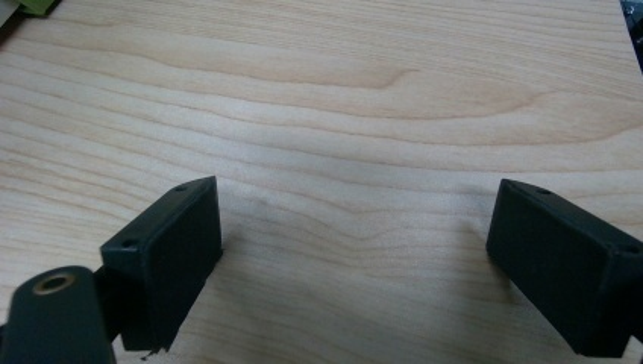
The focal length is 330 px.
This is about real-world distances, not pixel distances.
How far apart, point to point, are the spot at x=273, y=317 and the spot at x=592, y=244?
=> approximately 7.5 cm
How far from the spot at x=163, y=69 is the spot at x=449, y=149?
=> approximately 11.8 cm
The spot at x=592, y=244 further away than the spot at x=275, y=337?
=> no
Is the spot at x=449, y=149 at a shallower depth than the spot at x=278, y=44?
=> yes
How far from the camera would you say the spot at x=254, y=59 is?
=> approximately 13.8 cm
